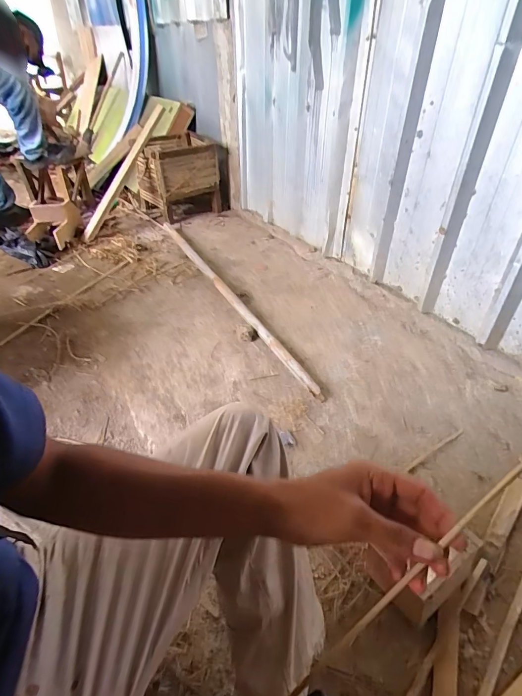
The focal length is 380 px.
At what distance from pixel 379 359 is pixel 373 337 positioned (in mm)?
89

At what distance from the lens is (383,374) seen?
45.64 inches

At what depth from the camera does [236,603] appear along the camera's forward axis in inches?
21.33

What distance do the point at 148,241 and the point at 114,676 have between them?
1.897m

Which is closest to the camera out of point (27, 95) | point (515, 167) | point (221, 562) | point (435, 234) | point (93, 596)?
point (93, 596)

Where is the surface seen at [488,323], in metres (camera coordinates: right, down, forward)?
(0.725, -0.077, 1.216)

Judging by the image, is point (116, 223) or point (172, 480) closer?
point (172, 480)

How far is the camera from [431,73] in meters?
1.134

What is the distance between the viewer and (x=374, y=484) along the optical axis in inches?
11.93

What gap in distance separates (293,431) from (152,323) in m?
0.724

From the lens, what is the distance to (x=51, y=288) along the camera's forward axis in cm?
161.6

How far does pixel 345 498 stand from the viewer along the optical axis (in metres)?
0.291

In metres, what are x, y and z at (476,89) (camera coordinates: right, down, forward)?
(0.590, -0.708, 1.045)

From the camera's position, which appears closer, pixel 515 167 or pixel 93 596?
pixel 93 596

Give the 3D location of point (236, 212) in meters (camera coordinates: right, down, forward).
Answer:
(-0.147, -0.810, 2.283)

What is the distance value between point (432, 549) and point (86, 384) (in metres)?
1.126

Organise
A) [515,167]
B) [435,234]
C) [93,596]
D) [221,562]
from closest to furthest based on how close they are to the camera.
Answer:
[93,596] < [221,562] < [515,167] < [435,234]

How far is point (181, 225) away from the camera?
6.966ft

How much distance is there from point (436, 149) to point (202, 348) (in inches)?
37.65

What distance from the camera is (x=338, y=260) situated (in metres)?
1.698

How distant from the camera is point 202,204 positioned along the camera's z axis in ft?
7.623

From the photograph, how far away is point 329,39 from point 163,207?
114.5cm

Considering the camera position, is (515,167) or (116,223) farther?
(116,223)
